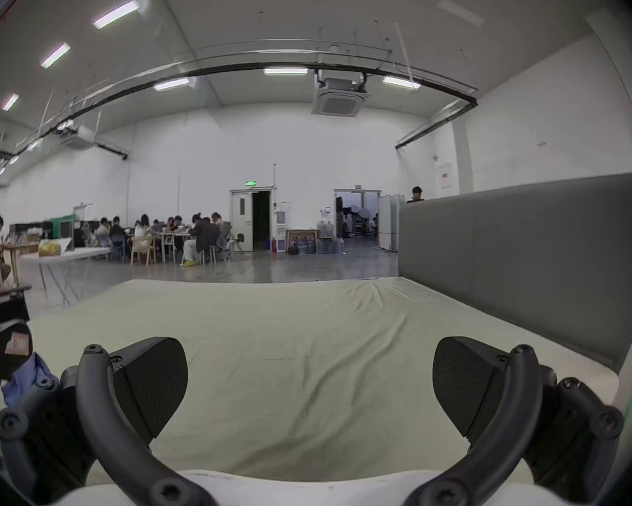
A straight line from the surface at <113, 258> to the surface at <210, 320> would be 21.6ft long.
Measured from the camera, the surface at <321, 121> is 22.9ft away.
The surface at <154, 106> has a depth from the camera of 17.5ft.
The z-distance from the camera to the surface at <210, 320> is 2.6ft.
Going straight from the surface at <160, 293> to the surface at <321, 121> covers 25.5ft.
